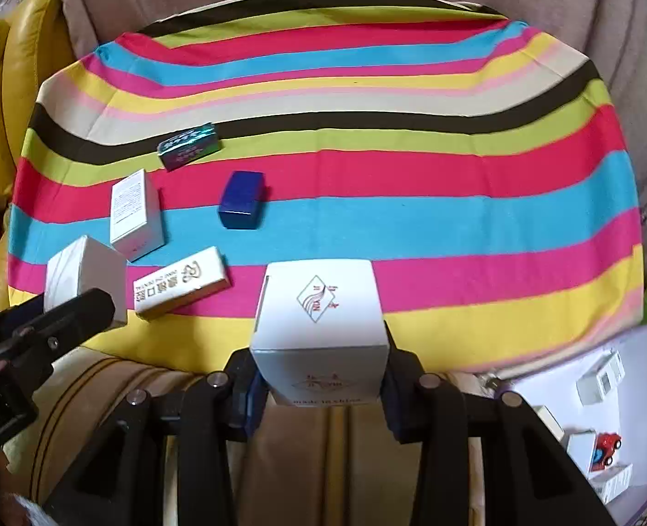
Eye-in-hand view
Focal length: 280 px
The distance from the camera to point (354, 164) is 266mm.
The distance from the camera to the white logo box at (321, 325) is 81mm.
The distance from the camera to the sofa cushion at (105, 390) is 126mm.
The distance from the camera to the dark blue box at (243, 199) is 218mm.
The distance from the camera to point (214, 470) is 45mm.
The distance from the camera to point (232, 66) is 428mm.
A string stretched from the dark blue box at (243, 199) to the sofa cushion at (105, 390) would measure 177mm.
